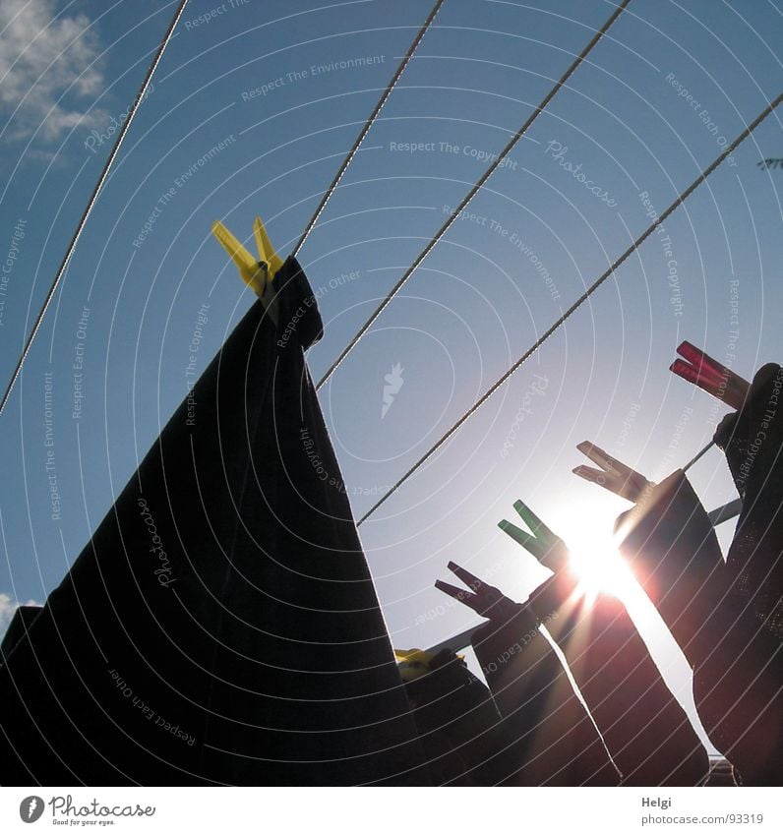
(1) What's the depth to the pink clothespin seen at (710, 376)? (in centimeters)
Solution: Close to 58.1 centimeters.
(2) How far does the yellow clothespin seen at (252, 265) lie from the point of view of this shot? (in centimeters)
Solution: Estimated at 57.7 centimeters.
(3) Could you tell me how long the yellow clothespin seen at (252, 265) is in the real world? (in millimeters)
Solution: 66 millimeters, roughly.
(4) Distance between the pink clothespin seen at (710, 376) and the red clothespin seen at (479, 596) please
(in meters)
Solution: I get 0.231 meters.
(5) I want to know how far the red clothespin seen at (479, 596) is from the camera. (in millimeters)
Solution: Maybe 711 millimeters.
